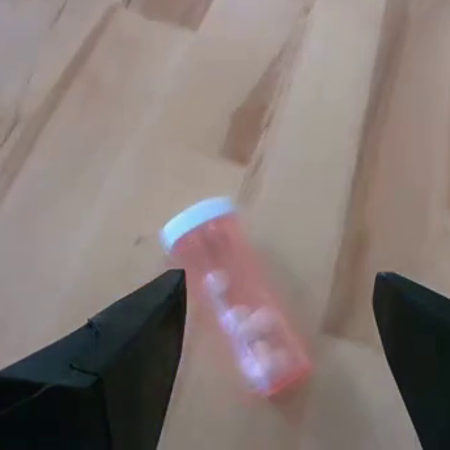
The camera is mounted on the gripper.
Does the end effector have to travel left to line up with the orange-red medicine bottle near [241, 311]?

yes

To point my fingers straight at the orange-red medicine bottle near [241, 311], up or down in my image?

down

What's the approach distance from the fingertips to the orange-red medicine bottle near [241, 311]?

3.1 centimetres

